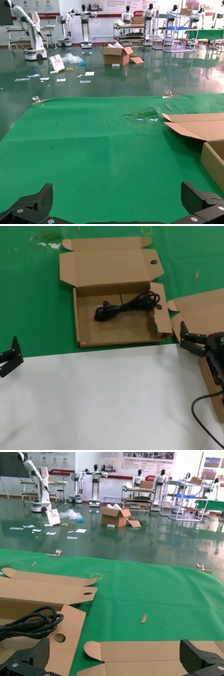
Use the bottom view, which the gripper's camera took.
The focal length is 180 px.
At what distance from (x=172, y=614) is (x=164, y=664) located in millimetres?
160

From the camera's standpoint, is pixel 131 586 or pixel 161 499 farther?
pixel 161 499

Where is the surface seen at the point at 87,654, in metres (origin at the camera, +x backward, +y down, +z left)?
(-0.331, 0.166, 0.046)

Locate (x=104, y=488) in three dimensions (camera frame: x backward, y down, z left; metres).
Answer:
(-5.547, -2.303, 0.237)

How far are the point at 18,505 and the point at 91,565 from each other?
5294 millimetres

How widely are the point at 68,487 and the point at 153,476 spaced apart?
256.2cm

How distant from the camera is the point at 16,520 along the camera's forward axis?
3.87 metres

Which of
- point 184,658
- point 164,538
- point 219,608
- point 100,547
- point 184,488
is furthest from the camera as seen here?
point 184,488

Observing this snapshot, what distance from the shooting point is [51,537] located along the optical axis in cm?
315.5

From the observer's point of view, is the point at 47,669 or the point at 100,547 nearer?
the point at 47,669

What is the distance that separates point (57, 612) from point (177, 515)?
5.06 metres

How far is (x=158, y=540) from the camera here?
3459 mm

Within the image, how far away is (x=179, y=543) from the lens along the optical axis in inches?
132.59

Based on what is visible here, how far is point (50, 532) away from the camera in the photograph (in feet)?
11.21

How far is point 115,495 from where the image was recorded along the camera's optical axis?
5578 millimetres

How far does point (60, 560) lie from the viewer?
708mm

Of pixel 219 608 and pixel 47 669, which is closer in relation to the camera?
pixel 47 669

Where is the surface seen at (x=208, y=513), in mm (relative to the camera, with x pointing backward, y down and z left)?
(-5632, -1531, -2923)

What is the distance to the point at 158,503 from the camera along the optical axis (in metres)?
5.31

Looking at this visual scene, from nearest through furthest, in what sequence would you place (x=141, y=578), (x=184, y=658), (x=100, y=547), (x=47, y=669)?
(x=184, y=658) → (x=47, y=669) → (x=141, y=578) → (x=100, y=547)

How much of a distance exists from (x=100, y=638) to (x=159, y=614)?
173mm

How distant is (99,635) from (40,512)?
477.9cm

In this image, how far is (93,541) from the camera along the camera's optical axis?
317.1 cm
